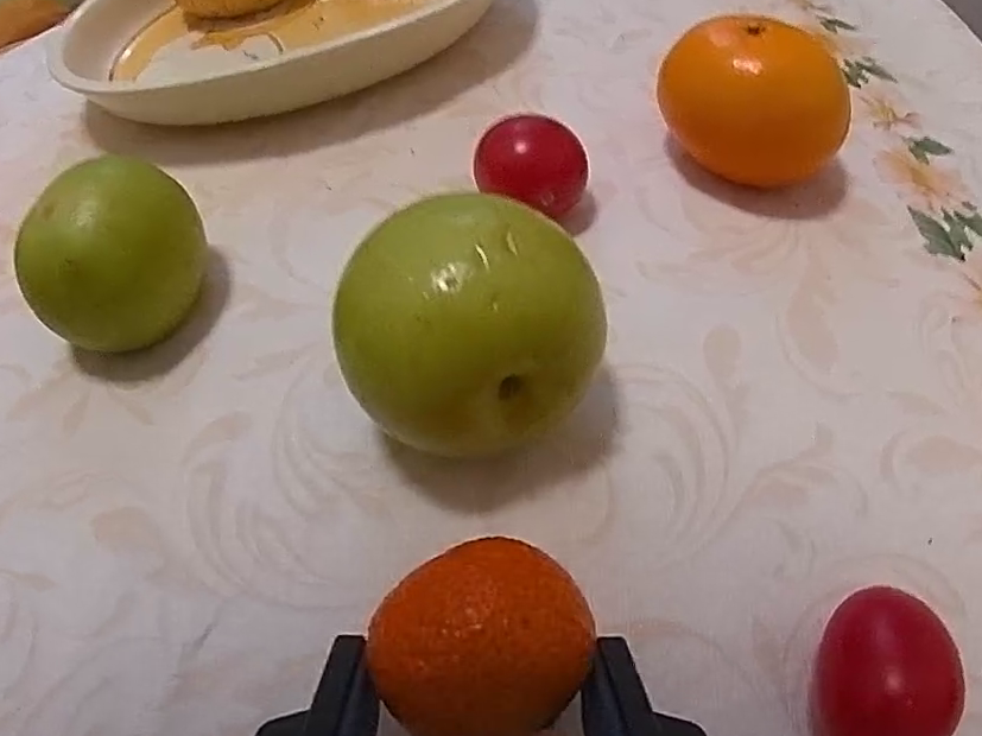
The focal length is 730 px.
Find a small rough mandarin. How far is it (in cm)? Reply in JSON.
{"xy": [481, 617], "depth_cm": 10.1}
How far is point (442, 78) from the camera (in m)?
0.239
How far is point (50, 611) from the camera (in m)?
0.148
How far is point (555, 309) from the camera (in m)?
0.127
